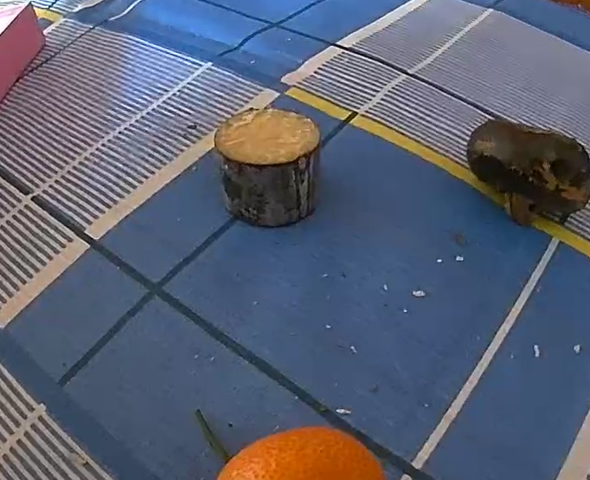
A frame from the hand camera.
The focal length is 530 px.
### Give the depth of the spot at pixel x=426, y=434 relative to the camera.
0.13 m

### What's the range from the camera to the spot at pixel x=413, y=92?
0.23 m

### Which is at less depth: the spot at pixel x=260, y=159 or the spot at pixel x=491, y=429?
the spot at pixel x=491, y=429

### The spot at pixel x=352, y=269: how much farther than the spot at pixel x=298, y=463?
0.07 m

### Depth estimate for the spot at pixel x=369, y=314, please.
0.16 m

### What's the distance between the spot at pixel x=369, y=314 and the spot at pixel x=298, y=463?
0.07 m

